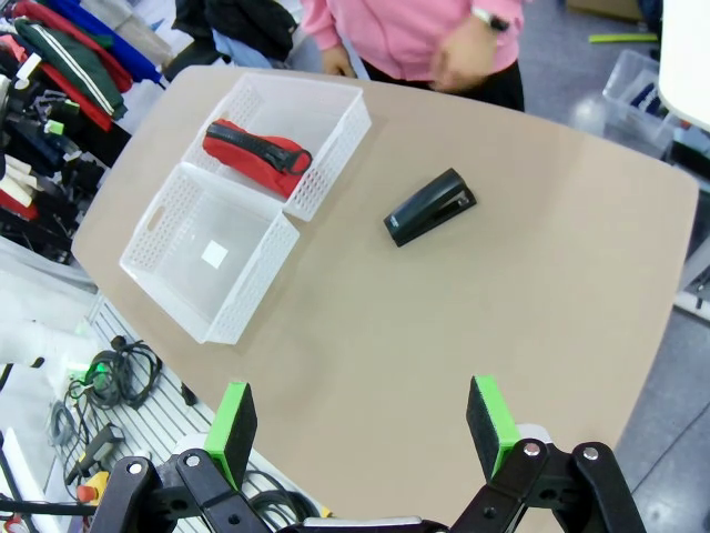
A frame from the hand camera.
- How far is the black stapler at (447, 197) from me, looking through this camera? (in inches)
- The depth is 19 in.
